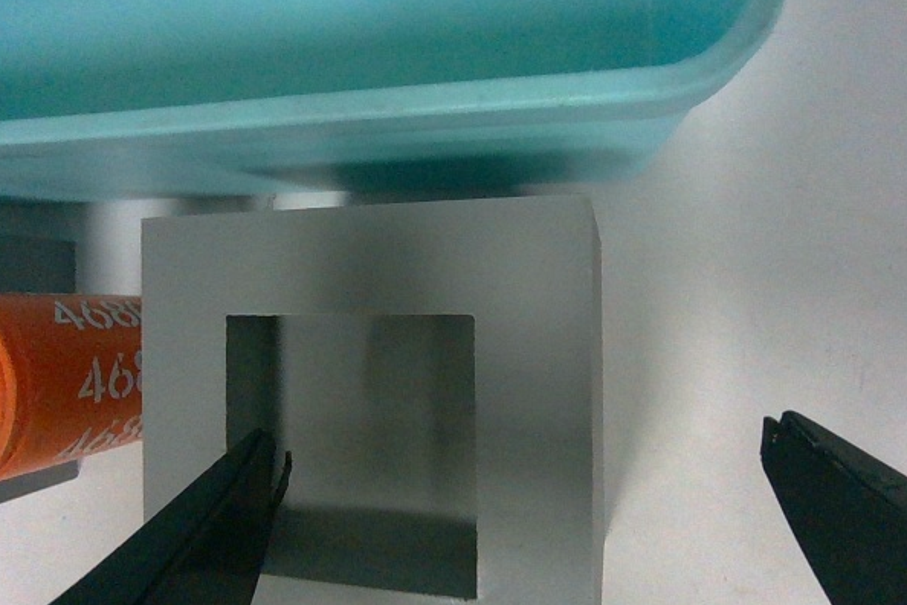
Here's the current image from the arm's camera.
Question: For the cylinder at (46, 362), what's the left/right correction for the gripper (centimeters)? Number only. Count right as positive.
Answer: -10.2

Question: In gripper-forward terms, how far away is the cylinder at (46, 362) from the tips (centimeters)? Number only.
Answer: 3.9

